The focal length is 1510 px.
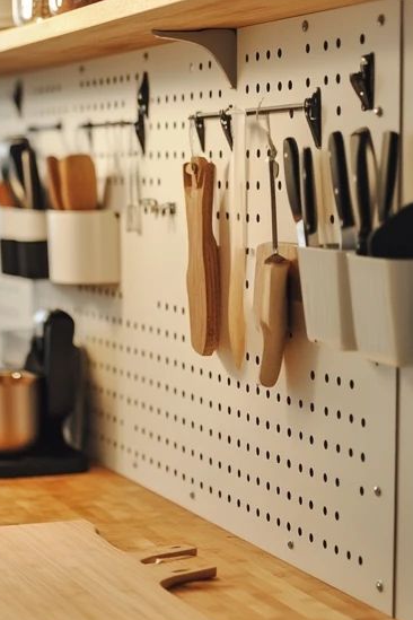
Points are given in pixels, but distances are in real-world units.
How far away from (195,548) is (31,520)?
0.34 metres

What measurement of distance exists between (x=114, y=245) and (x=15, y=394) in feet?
1.11

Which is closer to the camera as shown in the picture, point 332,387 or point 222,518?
point 332,387

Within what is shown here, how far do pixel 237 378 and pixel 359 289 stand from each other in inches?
22.5

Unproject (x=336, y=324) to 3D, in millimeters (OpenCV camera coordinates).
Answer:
(152, 17, 1766)

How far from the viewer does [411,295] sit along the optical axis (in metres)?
1.63

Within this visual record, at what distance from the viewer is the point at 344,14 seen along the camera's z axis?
1.86 meters

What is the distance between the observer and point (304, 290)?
6.04ft

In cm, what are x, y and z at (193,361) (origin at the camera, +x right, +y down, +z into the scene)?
(-2, 8, 241)

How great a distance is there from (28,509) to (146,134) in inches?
25.7

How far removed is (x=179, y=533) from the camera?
7.52 ft

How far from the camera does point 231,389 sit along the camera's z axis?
2271mm

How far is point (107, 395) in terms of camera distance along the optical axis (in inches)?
110

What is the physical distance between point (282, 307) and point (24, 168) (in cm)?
111

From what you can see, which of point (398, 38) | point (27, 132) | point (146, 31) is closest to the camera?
point (398, 38)

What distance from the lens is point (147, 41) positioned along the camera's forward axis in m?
2.40

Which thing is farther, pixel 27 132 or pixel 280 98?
pixel 27 132

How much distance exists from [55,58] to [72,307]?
19.8 inches

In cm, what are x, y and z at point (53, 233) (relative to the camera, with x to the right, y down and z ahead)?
(-28, -14, 280)

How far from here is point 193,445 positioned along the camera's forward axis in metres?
2.42

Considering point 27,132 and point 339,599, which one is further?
point 27,132

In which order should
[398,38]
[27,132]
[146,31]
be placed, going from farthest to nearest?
[27,132], [146,31], [398,38]

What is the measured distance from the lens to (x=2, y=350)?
330 centimetres
